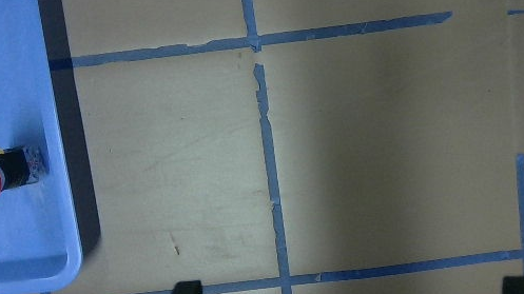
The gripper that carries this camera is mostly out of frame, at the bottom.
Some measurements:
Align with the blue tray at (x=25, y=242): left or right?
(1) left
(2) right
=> (1)
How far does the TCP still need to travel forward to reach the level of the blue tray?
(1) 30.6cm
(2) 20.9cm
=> (1)
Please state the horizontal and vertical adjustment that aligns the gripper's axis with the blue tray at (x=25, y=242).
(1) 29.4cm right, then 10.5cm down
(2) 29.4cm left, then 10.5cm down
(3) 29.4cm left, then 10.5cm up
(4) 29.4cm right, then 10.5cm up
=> (2)
